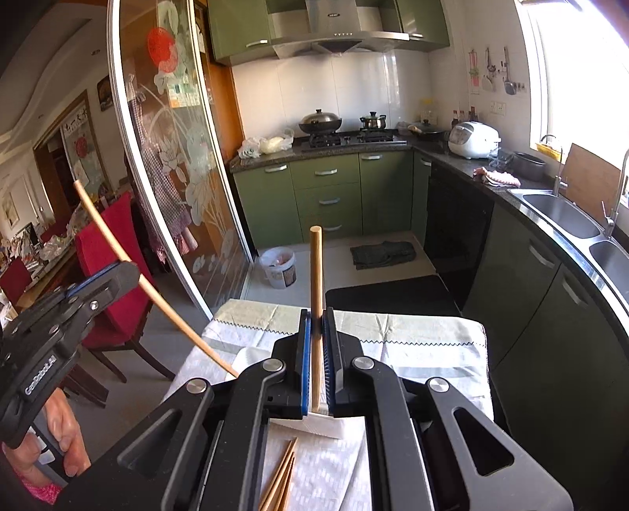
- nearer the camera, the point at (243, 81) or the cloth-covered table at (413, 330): the cloth-covered table at (413, 330)
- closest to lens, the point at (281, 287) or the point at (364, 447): the point at (364, 447)
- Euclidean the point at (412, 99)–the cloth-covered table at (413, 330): 2.11 metres
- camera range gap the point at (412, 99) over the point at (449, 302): 0.39 metres
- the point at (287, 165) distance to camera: 1.54 metres
